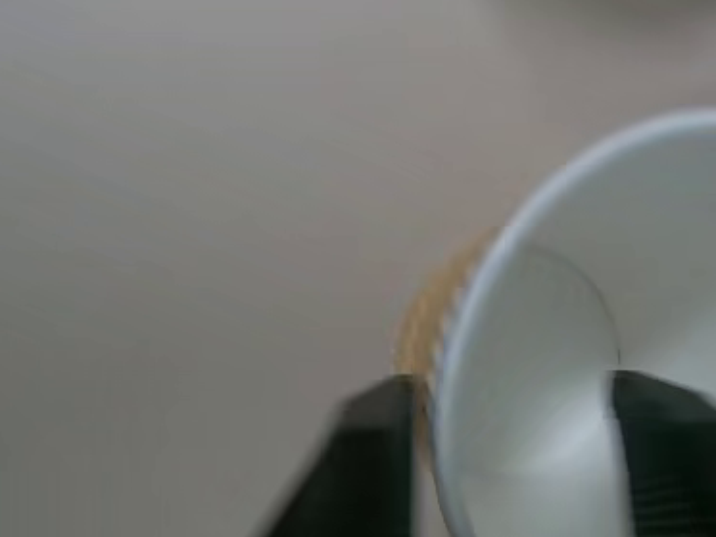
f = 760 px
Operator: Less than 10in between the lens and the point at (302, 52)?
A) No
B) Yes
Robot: B
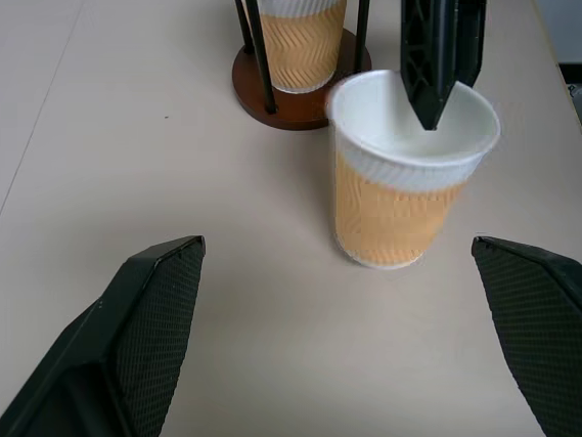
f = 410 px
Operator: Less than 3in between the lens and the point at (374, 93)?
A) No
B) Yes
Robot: A
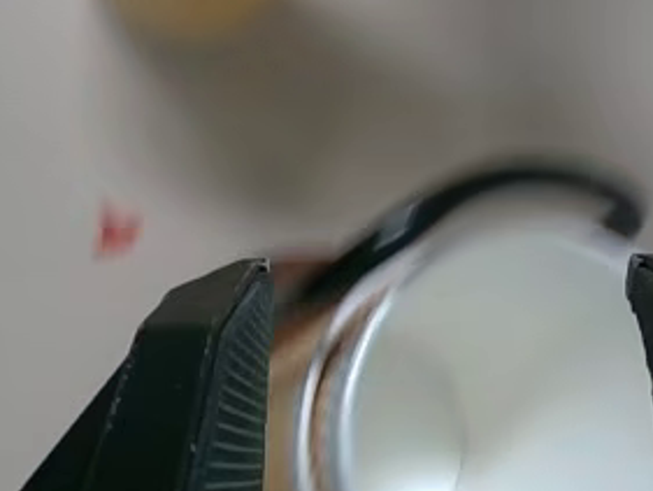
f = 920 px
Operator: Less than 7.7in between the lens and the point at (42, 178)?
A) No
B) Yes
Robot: A
